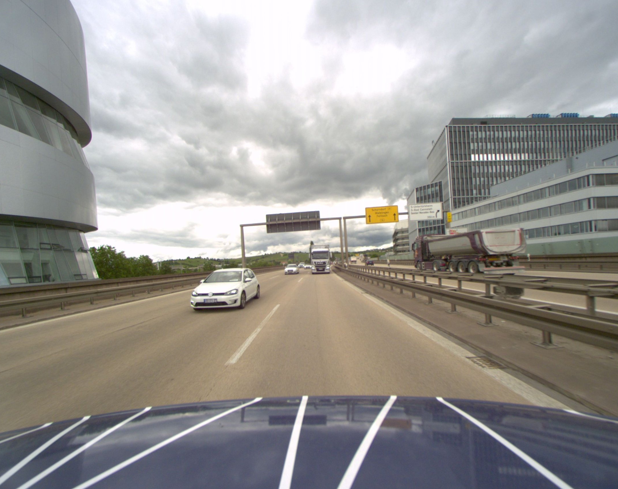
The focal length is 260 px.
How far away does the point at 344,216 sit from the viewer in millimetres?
38003

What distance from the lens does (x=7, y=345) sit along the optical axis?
5987 millimetres

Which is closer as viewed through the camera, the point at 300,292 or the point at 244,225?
the point at 300,292

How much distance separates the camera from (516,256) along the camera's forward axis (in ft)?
48.0

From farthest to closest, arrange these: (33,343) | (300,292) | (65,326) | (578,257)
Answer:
(578,257)
(300,292)
(65,326)
(33,343)

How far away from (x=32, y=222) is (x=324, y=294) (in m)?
33.6

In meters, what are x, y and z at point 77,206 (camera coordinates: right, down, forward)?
(-28.24, -4.56, 32.08)

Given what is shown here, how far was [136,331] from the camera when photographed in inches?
271

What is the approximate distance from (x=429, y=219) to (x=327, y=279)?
21.6m

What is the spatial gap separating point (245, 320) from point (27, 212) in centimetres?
3206

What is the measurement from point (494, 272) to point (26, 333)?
2031 cm

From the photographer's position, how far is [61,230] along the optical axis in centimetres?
3103

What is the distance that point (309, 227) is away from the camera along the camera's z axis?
3890 cm

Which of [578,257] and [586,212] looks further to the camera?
[586,212]

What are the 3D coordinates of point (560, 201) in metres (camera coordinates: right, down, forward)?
(44.66, -7.39, 47.80)

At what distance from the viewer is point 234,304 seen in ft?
28.1

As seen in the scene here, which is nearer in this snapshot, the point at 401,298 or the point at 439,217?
the point at 401,298

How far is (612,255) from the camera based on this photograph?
16.7 metres

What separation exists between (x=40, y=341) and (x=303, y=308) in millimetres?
7155

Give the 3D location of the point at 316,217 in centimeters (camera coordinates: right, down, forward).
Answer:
(110, -390, 3891)

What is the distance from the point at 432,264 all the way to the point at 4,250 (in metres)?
39.7

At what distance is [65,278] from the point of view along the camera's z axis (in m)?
29.2

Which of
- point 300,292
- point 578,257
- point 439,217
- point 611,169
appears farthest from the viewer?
point 611,169
